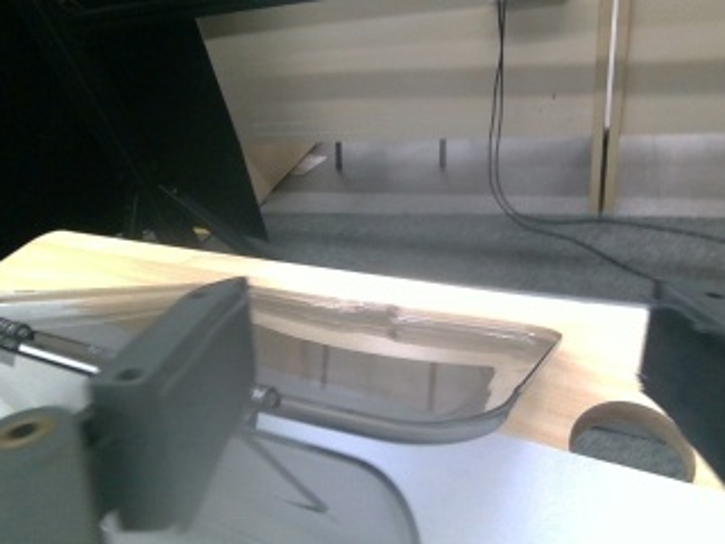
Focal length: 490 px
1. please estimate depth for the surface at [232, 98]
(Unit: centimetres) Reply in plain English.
In camera coordinates, the surface at [232, 98] has a depth of 156.0 centimetres.
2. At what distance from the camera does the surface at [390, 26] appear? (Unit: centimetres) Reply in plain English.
The distance between the lens and the surface at [390, 26] is 120.8 centimetres.
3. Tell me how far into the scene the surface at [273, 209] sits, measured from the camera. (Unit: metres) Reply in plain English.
The range from the camera to the surface at [273, 209] is 1.809 metres.
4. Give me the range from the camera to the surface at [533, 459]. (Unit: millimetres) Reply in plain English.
In camera coordinates, the surface at [533, 459] has a depth of 189 millimetres.
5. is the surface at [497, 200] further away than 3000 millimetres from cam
No.
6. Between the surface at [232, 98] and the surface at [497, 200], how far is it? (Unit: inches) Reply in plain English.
Measured point to point, the surface at [497, 200] and the surface at [232, 98] are 34.7 inches apart.
